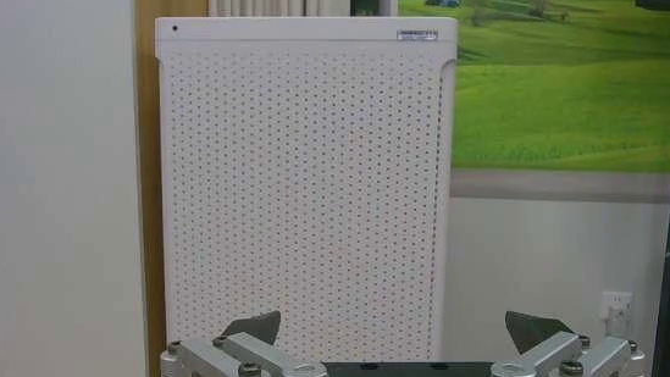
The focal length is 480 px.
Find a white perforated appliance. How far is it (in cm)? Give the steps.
Pixel: (306, 127)
Endpoints: (162, 187), (448, 190)
Apparent span = √((448 - 162)² + (190 - 187)²) = 286 px
True span ≈ 54.2 cm
Depth = focal length × true span / apparent span = 480 × 54.2 / 286 = 91.0 cm
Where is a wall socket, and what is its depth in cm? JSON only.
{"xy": [615, 301], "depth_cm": 134.7}
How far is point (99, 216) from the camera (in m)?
0.97
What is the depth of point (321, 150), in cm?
87.2
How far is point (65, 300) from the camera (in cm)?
100.3
